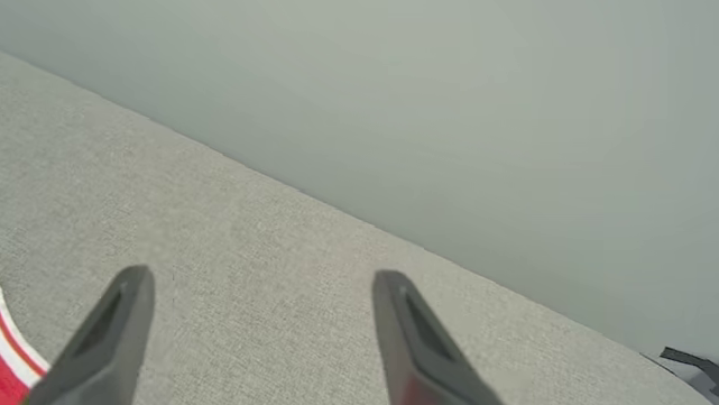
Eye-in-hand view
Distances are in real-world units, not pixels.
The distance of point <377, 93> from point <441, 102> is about 7 cm.
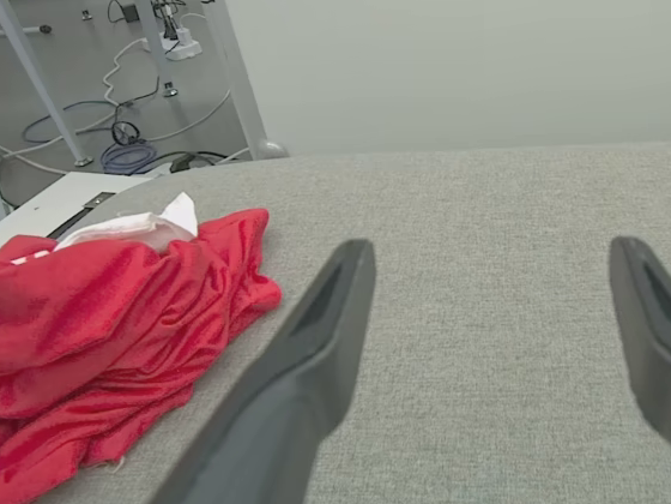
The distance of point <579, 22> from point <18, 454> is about 59 cm.
